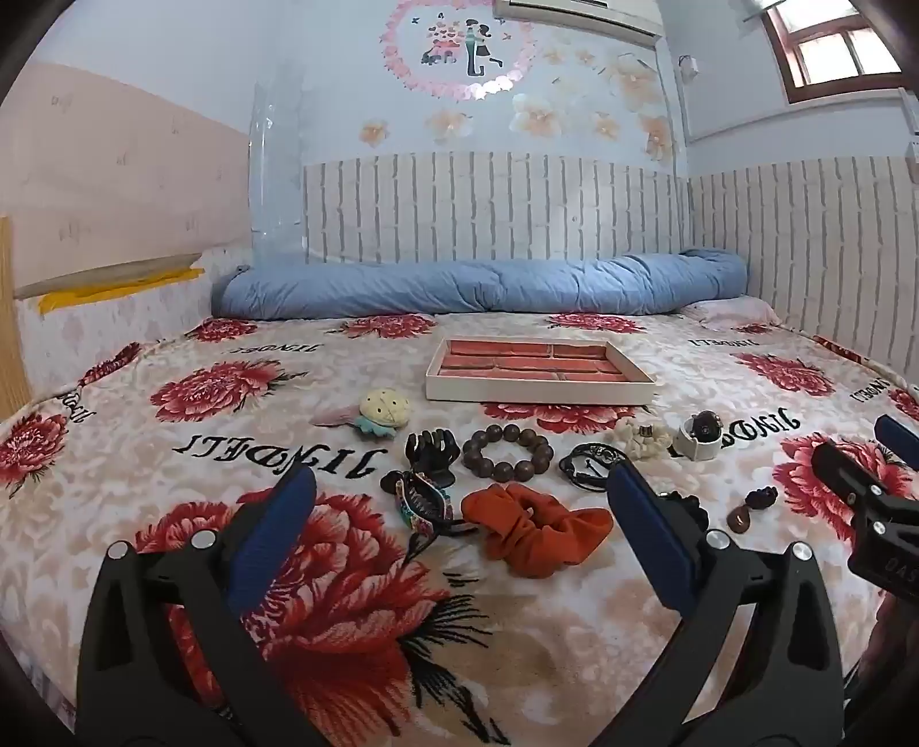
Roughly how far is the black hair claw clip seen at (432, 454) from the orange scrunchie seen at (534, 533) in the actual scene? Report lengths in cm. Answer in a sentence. My estimate is 13.6 cm.
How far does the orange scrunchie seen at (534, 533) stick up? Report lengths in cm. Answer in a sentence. I'd say 4.4 cm.
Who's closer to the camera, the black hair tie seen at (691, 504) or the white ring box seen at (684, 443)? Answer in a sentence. I'd say the black hair tie.
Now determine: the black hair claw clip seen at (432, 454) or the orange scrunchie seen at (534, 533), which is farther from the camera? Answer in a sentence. The black hair claw clip is farther.
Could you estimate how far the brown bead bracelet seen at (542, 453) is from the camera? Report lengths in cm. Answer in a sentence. I'd estimate 34.6 cm.
